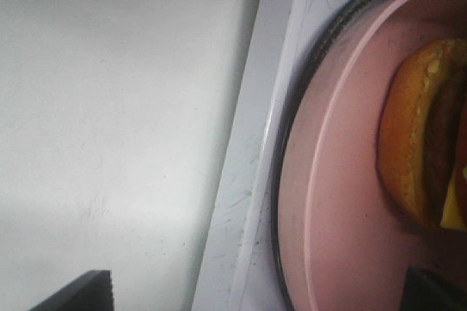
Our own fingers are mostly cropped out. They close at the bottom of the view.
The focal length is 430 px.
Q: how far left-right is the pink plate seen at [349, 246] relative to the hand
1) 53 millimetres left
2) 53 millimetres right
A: 2
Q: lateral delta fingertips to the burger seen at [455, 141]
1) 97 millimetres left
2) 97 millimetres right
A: 2
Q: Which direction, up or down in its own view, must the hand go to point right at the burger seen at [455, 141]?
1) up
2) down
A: 1
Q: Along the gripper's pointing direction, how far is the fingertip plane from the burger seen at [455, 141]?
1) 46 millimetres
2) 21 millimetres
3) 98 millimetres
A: 3
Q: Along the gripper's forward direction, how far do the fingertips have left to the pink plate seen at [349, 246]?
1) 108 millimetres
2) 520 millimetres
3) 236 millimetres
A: 1
